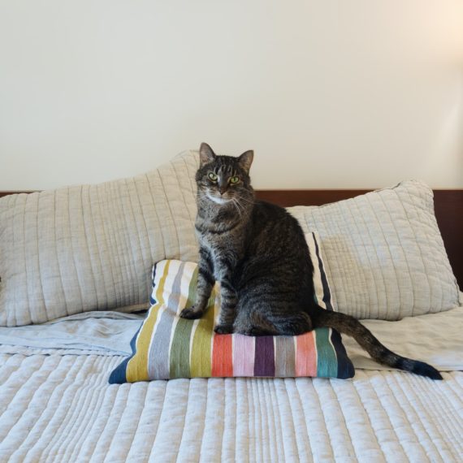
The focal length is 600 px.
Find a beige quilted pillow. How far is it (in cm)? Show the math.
Position in the image: (384, 252)
Edges: (296, 206), (451, 307)
Span in pixels = √((451 - 296)² + (307 - 206)²) = 185 px
Real span ≈ 44.6 cm
Distance from the camera = focal length × real span / span in pixels = 600 × 44.6 / 185 = 144.6 cm
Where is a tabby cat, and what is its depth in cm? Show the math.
Position in the image: (263, 265)
Edges: (197, 172), (429, 377)
Span in pixels = √((429 - 197)² + (377 - 172)²) = 310 px
Real span ≈ 65.8 cm
Distance from the camera = focal length × real span / span in pixels = 600 × 65.8 / 310 = 127.4 cm
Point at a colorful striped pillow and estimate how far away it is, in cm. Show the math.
Position in the image: (216, 350)
Edges: (138, 333), (343, 345)
Span in pixels = √((343 - 138)² + (345 - 333)²) = 205 px
Real span ≈ 39.7 cm
Distance from the camera = focal length × real span / span in pixels = 600 × 39.7 / 205 = 116.2 cm
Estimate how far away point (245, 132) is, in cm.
169.8
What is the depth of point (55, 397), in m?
1.07
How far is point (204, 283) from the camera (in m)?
1.31
